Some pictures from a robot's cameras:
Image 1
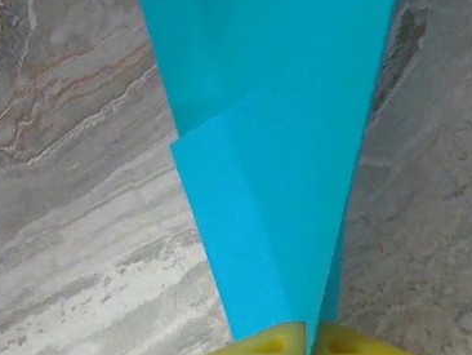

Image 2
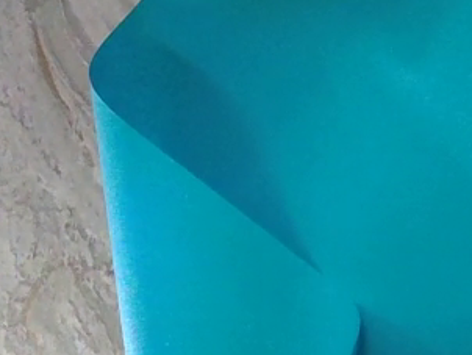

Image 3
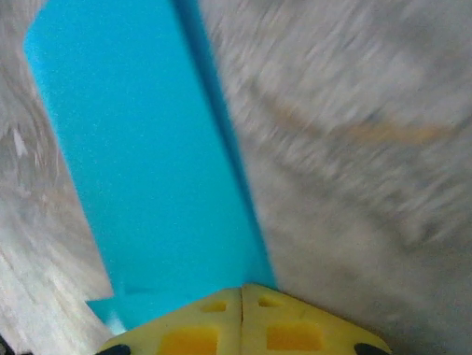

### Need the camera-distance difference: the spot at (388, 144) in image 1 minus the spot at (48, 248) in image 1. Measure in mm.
-31 millimeters.

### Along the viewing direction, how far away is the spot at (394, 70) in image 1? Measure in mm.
106 millimeters.

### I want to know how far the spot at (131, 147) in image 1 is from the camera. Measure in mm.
129 millimeters.

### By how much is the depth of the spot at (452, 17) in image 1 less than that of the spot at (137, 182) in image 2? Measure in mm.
22 millimeters.

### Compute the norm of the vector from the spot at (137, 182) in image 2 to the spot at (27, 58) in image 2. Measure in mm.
53 millimeters.

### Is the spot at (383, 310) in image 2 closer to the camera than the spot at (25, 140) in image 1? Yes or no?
Yes.

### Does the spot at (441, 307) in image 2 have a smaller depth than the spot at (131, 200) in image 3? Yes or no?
Yes.

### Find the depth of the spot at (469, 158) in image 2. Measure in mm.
81 millimeters.

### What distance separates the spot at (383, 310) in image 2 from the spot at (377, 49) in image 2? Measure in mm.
40 millimeters.

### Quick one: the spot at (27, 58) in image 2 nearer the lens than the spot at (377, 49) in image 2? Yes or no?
No.

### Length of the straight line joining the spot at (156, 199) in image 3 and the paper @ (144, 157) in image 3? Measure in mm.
14 millimeters.

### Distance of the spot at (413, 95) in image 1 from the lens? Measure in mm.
104 millimeters.

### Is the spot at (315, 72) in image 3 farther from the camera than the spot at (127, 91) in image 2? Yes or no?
No.

